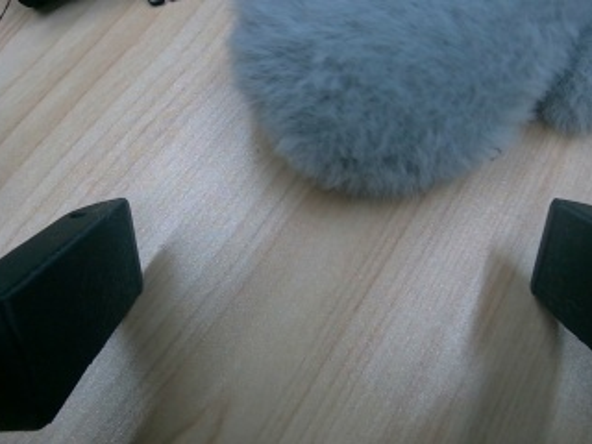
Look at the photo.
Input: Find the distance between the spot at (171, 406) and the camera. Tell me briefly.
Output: The depth at the spot at (171, 406) is 8.4 cm.
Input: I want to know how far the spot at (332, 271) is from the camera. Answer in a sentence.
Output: From the look of it, the spot at (332, 271) is 9.5 cm from the camera.
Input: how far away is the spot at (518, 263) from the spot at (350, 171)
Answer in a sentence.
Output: Measured point to point, the spot at (350, 171) and the spot at (518, 263) are 4.7 cm apart.
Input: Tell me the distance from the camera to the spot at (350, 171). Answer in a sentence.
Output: From the viewpoint of this photo, the spot at (350, 171) is 9.3 cm away.
